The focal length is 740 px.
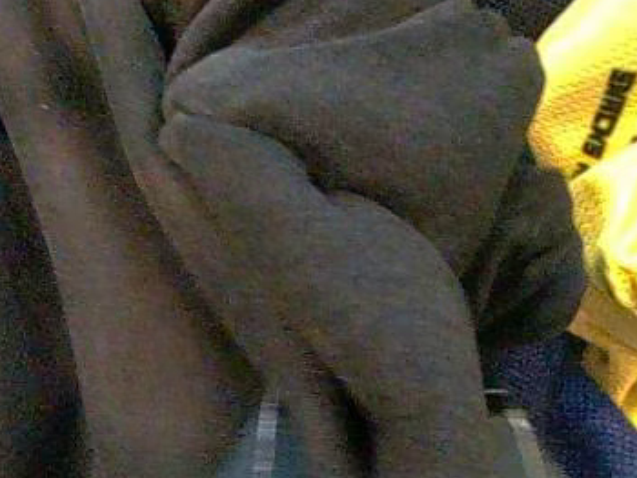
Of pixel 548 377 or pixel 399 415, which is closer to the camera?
pixel 399 415

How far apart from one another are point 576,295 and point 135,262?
0.06 meters

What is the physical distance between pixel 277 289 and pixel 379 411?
15 mm

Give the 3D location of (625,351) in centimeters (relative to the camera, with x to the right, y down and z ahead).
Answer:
(4.2, 1.5, 10.2)

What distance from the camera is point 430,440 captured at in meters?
0.06

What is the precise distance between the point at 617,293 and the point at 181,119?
0.217 ft

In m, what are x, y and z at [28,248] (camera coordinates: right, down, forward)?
(-0.041, 0.001, 0.105)

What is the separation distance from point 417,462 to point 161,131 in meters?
0.05

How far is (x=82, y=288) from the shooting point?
9.5 cm

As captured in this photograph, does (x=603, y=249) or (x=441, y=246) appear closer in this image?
(x=441, y=246)

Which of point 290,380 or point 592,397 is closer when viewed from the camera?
point 290,380

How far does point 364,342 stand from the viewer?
6.5 centimetres

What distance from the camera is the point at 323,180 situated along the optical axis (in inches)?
3.09

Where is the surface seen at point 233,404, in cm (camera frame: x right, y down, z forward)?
(-1.0, 1.9, 8.8)

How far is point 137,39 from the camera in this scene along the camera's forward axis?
0.10 m

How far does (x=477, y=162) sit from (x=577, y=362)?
0.04 m

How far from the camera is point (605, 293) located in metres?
0.10

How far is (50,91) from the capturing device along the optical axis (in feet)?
0.34

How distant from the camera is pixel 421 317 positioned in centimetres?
6.6

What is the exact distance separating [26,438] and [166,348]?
2.4 cm

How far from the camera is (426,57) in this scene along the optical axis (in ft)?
0.29
